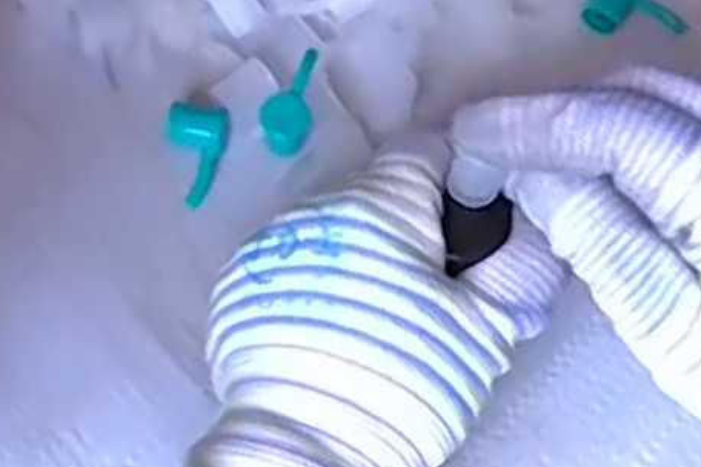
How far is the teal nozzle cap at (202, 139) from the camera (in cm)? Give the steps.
Edge pixels: (204, 105), (189, 208)
Actual span ≈ 3.6 cm
Apparent span = √((204 - 189)² + (208 - 105)²) = 104 px
Focal length ≈ 1160 px
Depth = focal length · actual span / apparent span = 1160 · 3.6 / 104 = 40.2 cm
